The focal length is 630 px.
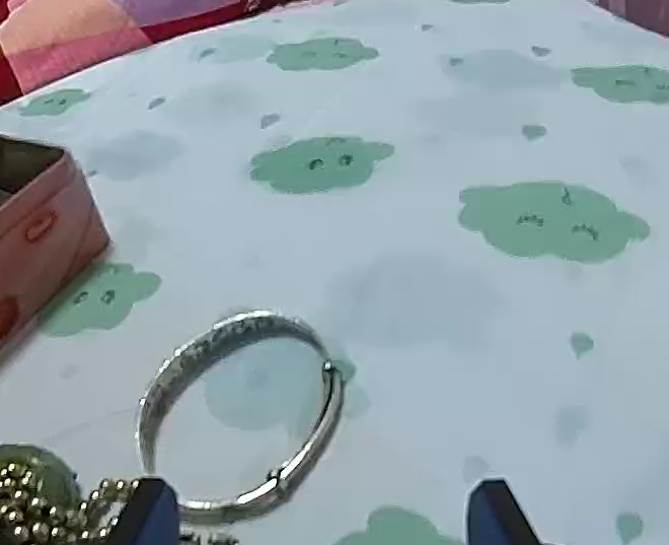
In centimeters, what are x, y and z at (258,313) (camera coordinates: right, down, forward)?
(-2.6, 1.4, 21.0)

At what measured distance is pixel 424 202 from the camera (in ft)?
0.80

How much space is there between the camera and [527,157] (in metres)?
0.25

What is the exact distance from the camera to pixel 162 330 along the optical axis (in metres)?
0.22

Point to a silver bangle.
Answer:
(243, 414)

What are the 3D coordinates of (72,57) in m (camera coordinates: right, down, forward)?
(-0.390, -0.334, 0.844)

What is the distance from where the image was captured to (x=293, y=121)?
12.22 inches

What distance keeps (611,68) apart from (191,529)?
11.58 inches

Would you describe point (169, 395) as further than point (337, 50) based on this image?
No

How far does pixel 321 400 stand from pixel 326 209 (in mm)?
93

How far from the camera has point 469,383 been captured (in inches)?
6.93

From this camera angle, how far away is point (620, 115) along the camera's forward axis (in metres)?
0.26

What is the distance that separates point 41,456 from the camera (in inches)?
6.61

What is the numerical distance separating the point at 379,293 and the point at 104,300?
110mm

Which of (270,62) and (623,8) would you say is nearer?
(270,62)

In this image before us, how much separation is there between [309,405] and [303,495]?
0.03 meters

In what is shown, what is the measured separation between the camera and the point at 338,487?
0.16 metres
